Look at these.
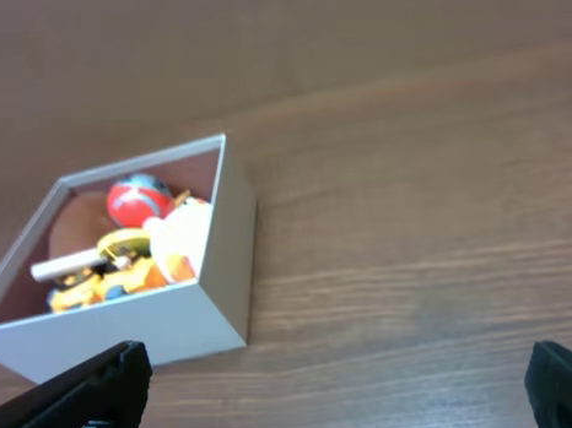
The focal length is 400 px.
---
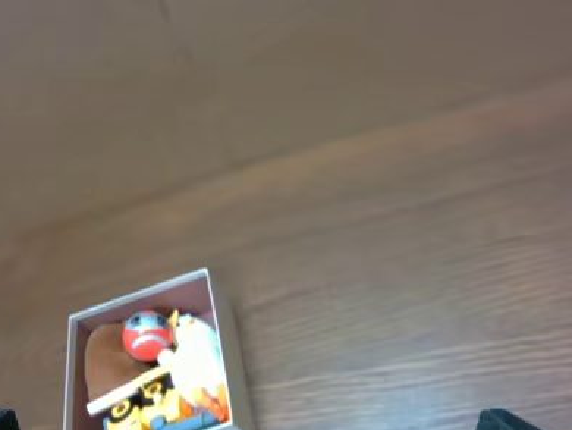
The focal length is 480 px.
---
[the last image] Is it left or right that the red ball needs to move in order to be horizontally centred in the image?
right
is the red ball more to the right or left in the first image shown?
left
